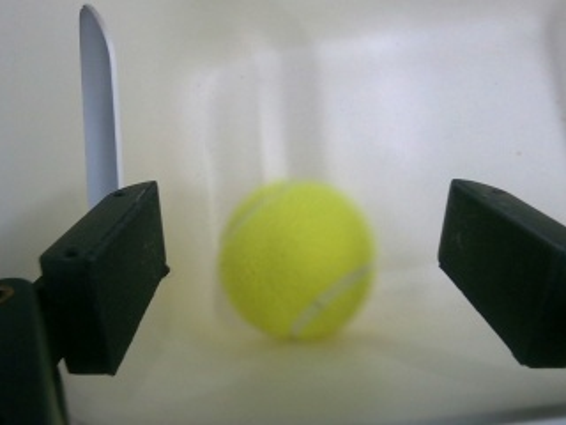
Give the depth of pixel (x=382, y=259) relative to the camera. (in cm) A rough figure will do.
Roughly 22 centimetres.
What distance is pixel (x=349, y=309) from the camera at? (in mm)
It's roughly 212 millimetres from the lens.
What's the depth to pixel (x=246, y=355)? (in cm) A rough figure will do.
Depth: 21 centimetres.
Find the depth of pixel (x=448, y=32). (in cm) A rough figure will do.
Its depth is about 23 centimetres.
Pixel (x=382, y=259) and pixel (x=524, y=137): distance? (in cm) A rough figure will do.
Straight line: 11 centimetres.
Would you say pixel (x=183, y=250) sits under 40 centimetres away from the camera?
yep
